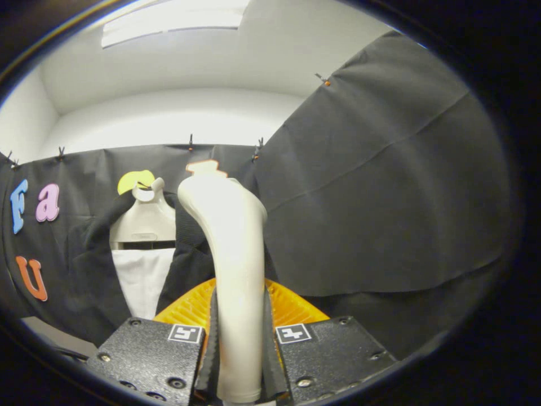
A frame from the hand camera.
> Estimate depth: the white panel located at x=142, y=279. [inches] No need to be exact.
Roughly 9 in
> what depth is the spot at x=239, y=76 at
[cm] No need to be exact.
Roughly 161 cm
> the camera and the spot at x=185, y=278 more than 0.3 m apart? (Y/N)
N
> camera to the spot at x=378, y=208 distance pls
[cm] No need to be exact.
Roughly 37 cm
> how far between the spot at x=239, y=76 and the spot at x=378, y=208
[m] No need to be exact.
Roughly 2.20 m
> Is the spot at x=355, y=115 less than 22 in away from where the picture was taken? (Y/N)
Y
